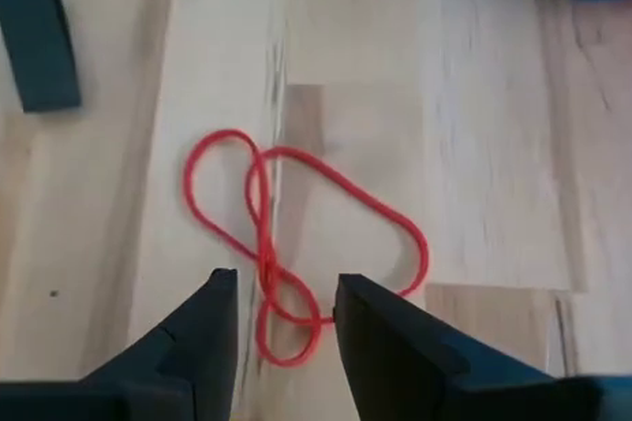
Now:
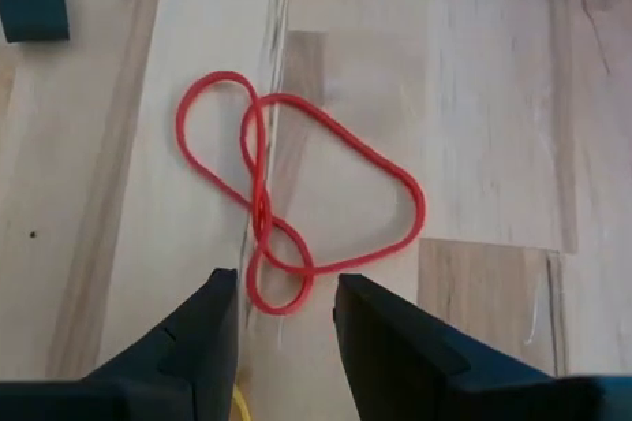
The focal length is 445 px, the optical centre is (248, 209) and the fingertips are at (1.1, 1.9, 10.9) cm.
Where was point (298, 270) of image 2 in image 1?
[305, 321]
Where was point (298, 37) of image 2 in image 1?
[296, 91]
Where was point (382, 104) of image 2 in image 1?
[382, 152]
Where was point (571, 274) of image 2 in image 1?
[581, 313]
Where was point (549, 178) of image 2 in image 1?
[553, 218]
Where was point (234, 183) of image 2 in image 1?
[241, 237]
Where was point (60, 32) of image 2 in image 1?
[72, 100]
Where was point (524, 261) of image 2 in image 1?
[533, 302]
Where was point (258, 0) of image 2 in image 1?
[257, 57]
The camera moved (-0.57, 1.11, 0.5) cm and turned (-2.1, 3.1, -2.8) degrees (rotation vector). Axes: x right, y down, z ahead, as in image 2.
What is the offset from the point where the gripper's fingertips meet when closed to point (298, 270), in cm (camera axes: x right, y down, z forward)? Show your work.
Same point in image 1: (305, 321)
Lens distortion: small
Corrected for the turn = (305, 321) rotated by (2.1, -3.1, 2.8) degrees = (275, 305)
Shift in y = 305 - 270 = 35 px
Pixels from centre = 305 - 209 = 96 px
Depth = (focal length * move down - pixels from centre * move ahead) / shift = (445 * 1.11 - 96 * 0.5) / 35 = (493.95 - 48) / 35 = 445.95 / 35 = 12.7 cm
Right of the camera = (x - centre x) * depth / focal length = (298 - 248) * 12.7 / 445 = 1.4 cm
Down from the camera = (y - centre y) * depth / focal length = (270 - 209) * 12.7 / 445 = 1.7 cm
From the fingertips = (right, down, depth) - fingertips = (1.4, 1.7, 12.7) - (1.1, 1.9, 10.9) = (0.3, -0.2, 1.8) cm
Between the fingers? no
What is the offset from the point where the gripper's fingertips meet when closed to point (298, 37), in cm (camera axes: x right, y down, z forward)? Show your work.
Same point in image 1: (296, 91)
Lens distortion: small
Corrected for the turn = (296, 91) rotated by (2.1, -3.1, 2.8) degrees = (278, 76)
Shift in y = 76 - 37 = 39 px
Pixels from centre = 76 - 209 = -133 px
Depth = (focal length * move down - pixels from centre * move ahead) / shift = (445 * 1.11 - (-133) * 0.5) / 39 = (493.95 - (-66.5)) / 39 = 560.45 / 39 = 14.4 cm
Right of the camera = (x - centre x) * depth / focal length = (298 - 248) * 14.4 / 445 = 1.6 cm
Down from the camera = (y - centre y) * depth / focal length = (37 - 209) * 14.4 / 445 = -5.6 cm
From the fingertips = (right, down, depth) - fingertips = (1.6, -5.6, 14.4) - (1.1, 1.9, 10.9) = (0.5, -7.5, 3.5) cm
Between the fingers? no
